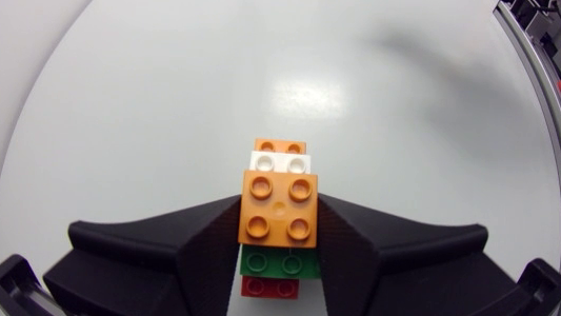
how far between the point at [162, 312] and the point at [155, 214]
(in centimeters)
They're about 16.1cm apart.

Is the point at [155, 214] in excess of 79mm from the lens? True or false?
True.

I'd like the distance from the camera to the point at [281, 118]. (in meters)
It's 0.196m away.

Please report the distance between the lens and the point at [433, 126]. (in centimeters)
Somewhere near 18.8cm.

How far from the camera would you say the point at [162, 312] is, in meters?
That's 0.033m.

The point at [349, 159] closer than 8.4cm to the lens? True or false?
False.

